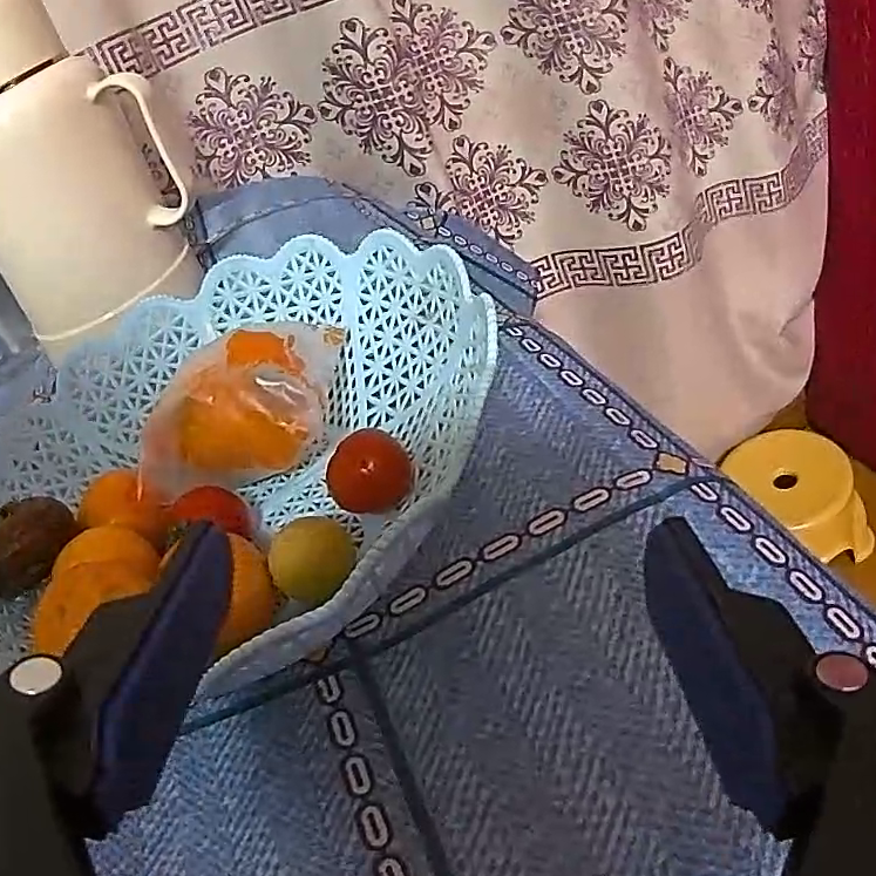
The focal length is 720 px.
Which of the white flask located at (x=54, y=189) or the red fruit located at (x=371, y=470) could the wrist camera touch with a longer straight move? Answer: the white flask
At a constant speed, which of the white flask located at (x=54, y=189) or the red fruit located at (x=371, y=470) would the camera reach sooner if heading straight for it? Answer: the red fruit
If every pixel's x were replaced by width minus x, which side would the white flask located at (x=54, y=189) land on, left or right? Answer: right
